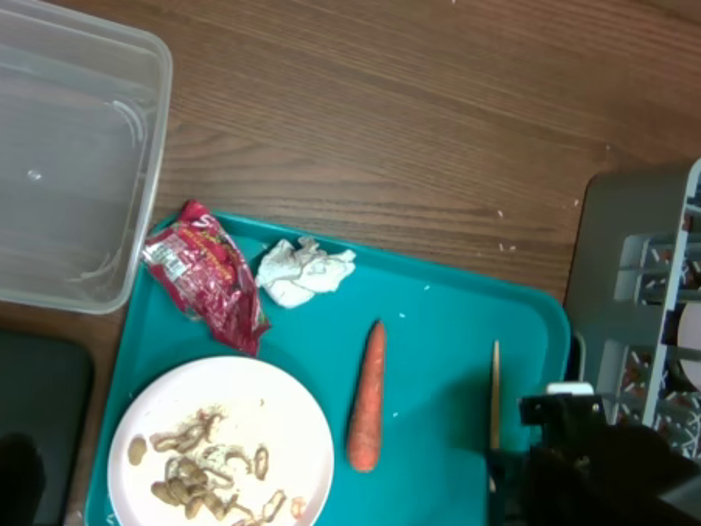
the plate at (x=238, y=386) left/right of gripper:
left
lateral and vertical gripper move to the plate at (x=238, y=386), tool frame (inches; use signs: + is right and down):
-1, 8
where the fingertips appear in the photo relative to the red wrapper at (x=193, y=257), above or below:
below
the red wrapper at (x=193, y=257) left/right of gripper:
left
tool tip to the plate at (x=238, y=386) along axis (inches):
11
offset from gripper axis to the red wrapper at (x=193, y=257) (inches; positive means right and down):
-3, 4
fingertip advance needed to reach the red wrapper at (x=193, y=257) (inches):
12
